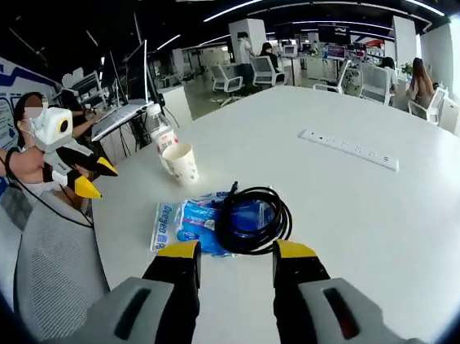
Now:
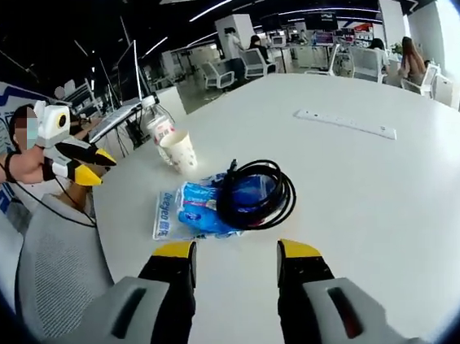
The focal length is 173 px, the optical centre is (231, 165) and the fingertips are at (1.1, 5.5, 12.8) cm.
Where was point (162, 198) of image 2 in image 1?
[161, 210]
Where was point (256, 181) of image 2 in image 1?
[255, 207]
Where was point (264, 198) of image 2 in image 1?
[261, 226]
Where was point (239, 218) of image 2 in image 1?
[236, 242]
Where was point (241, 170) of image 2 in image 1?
[241, 194]
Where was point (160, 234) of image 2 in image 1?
[158, 247]
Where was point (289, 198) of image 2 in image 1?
[286, 227]
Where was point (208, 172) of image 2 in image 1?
[208, 189]
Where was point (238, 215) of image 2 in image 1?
[235, 238]
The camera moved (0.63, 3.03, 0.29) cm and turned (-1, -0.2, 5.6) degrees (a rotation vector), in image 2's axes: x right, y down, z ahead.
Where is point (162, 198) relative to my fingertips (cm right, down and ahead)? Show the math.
In image 1: (161, 210)
Lens distortion: too large to triangulate
Estimated depth ≈ 28.2 cm
Right of the camera ≈ -12.2 cm
Down from the camera ≈ 5.8 cm
Offset = (right, down, depth) - fingertips = (-12.2, 5.8, 28.2) - (1.1, 5.5, 12.8) = (-13.3, 0.3, 15.4) cm
Would the fingertips close on that exact spot? no
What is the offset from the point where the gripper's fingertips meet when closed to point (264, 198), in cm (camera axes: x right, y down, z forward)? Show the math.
In image 1: (261, 226)
Lens distortion: too large to triangulate
Estimated depth ≈ 21.7 cm
Right of the camera ≈ 4.2 cm
Down from the camera ≈ 4.3 cm
Offset = (right, down, depth) - fingertips = (4.2, 4.3, 21.7) - (1.1, 5.5, 12.8) = (3.1, -1.2, 8.9) cm
Would the fingertips close on that exact spot? no
